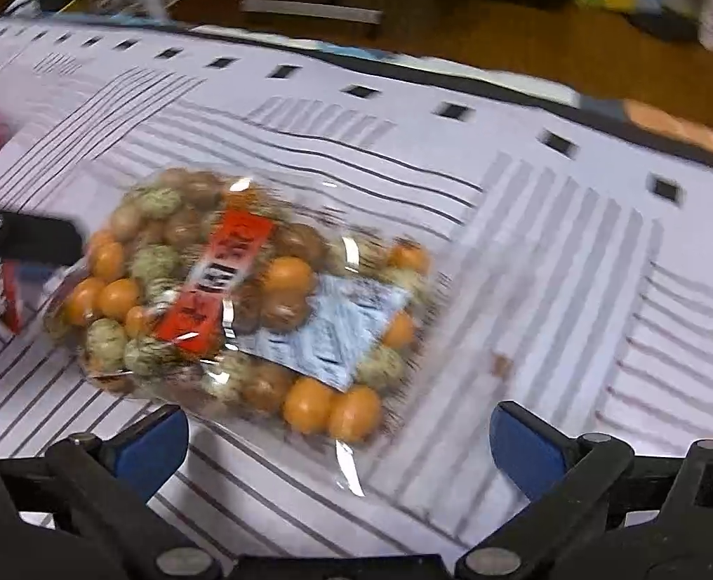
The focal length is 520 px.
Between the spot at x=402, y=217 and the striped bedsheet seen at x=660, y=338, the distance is 11 cm.
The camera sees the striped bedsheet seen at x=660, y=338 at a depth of 16 cm.
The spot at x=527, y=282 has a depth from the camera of 18 cm.
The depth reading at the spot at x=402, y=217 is 21 cm.
